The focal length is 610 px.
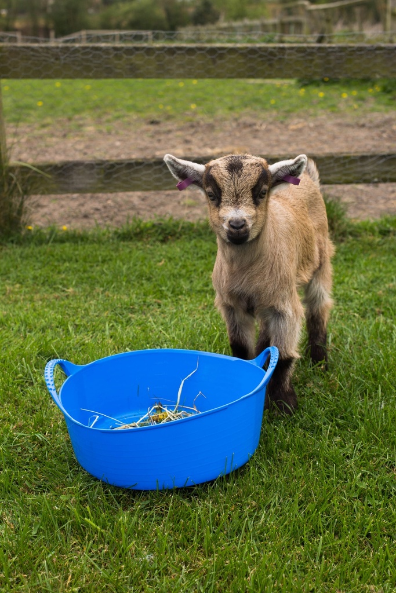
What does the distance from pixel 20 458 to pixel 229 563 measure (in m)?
1.20

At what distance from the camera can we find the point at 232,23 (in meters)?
26.1

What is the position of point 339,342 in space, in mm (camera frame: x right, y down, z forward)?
(959, 313, 4133)

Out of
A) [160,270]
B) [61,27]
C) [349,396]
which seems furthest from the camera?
[61,27]

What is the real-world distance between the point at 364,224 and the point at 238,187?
10.9 ft

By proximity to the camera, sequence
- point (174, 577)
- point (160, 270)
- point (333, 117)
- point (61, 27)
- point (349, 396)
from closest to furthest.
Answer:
point (174, 577) → point (349, 396) → point (160, 270) → point (333, 117) → point (61, 27)

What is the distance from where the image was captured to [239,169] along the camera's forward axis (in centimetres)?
297

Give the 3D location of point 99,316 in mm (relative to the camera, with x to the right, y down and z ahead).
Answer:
(-728, 148, 4504)

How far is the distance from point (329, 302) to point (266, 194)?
1.13 metres

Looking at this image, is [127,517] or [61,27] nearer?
[127,517]

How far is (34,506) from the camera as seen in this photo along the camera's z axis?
2.68m

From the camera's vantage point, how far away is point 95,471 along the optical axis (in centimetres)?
271

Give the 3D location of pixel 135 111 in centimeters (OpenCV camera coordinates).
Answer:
(-108, -320, 1053)

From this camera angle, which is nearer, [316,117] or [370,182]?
[370,182]

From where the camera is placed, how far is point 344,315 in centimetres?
454

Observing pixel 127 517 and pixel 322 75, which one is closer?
pixel 127 517

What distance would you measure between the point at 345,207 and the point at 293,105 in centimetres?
481

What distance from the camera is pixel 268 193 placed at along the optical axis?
3119 millimetres

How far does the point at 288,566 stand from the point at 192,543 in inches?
15.7

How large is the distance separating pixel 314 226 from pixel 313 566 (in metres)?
2.10

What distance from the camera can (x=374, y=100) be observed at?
1034 cm

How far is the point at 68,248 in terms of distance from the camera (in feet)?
18.2

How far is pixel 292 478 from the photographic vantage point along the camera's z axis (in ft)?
9.28
